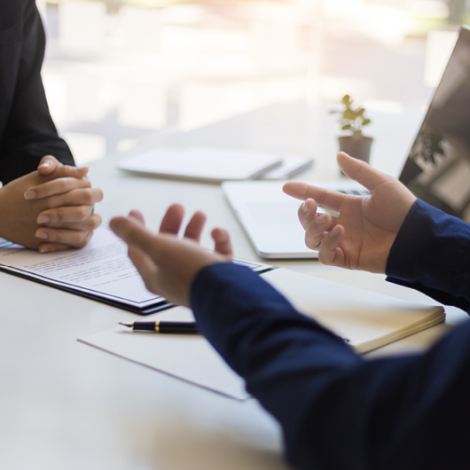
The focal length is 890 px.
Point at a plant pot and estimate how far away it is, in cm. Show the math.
Pixel: (356, 147)
Edge pixels: (338, 141), (370, 152)
Size in the image = sqrt((370 - 338)^2 + (152 - 141)^2) = 34 px
Real size ≈ 4.7 cm
Depth = focal length * real size / size in the image = 890 * 4.7 / 34 = 123.0 cm
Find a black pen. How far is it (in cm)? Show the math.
Pixel: (164, 327)
Edge pixels: (119, 324), (199, 331)
Size in the image = sqrt((199 - 119)^2 + (331 - 324)^2) = 80 px
Real size ≈ 6.7 cm
Depth = focal length * real size / size in the image = 890 * 6.7 / 80 = 74.5 cm
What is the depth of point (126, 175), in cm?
122.4
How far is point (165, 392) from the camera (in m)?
0.681
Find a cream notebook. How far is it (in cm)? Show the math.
Pixel: (305, 295)
Edge pixels: (79, 340), (438, 306)
Size in the image = sqrt((438 - 79)^2 + (340 - 306)^2) = 361 px
Real size ≈ 30.3 cm
Depth = focal length * real size / size in the image = 890 * 30.3 / 361 = 74.7 cm
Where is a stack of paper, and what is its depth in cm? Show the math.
Pixel: (214, 165)
Edge pixels: (120, 163), (309, 165)
Size in the image = sqrt((309 - 120)^2 + (165 - 163)^2) = 189 px
Real size ≈ 26.8 cm
Depth = focal length * real size / size in the image = 890 * 26.8 / 189 = 126.2 cm
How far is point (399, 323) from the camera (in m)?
0.760
